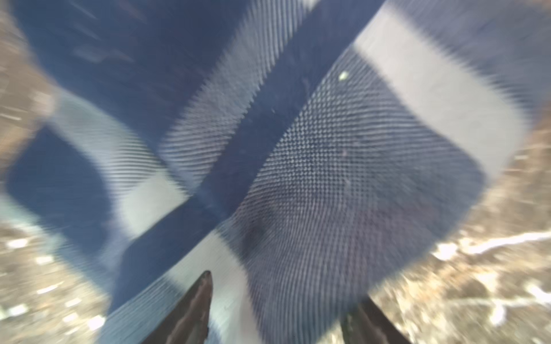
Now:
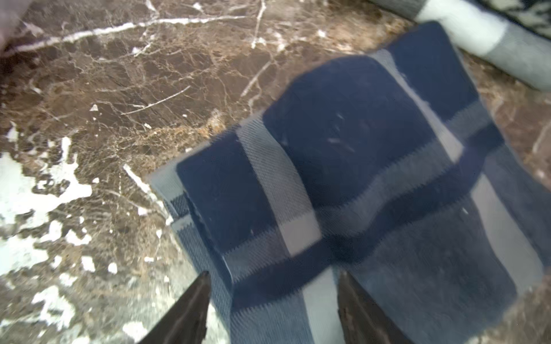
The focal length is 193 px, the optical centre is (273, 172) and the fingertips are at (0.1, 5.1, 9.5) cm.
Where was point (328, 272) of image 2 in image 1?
[213, 240]
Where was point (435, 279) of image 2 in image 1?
[344, 199]
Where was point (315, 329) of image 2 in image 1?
[219, 316]
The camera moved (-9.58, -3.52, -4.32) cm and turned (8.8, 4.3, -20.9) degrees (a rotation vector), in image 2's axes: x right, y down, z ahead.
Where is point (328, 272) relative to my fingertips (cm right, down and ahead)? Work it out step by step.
Match in image 1: (213, 240)
Lens distortion: small
With the camera's turn undone = (213, 240) rotated by (-8.8, -4.3, 20.9) degrees = (165, 246)
Shift in x = 165 - 328 = -163 px
Pixels from centre = 165 - 273 = -108 px
Depth = (focal length * move right - pixels from centre * move ahead) / shift = (193 * (-9.58) - (-108) * (-4.32)) / (-163) = (-1848.94 - 466.56) / (-163) = -2315.5 / (-163) = 14.2 cm
Right of the camera: about 4.1 cm
Down from the camera: about 6.9 cm
Offset = (right, down, depth) - fingertips = (4.1, 6.9, 14.2) - (0.1, 5.1, 9.5) = (4.0, 1.8, 4.7) cm
Between the fingers? no
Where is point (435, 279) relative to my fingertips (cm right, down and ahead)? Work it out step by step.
Match in image 1: (344, 199)
Lens distortion: small
With the camera's turn undone = (344, 199) rotated by (-8.8, -4.3, 20.9) degrees = (311, 250)
Shift in x = 311 - 435 = -124 px
Pixels from centre = 311 - 273 = 38 px
Depth = (focal length * move right - pixels from centre * move ahead) / shift = (193 * (-9.58) - 38 * (-4.32)) / (-124) = (-1848.94 - (-164.16)) / (-124) = -1684.78 / (-124) = 13.6 cm
Right of the camera: about 11.5 cm
Down from the camera: about 7.0 cm
Offset = (right, down, depth) - fingertips = (11.5, 7.0, 13.6) - (0.1, 5.1, 9.5) = (11.4, 1.9, 4.1) cm
Between the fingers? no
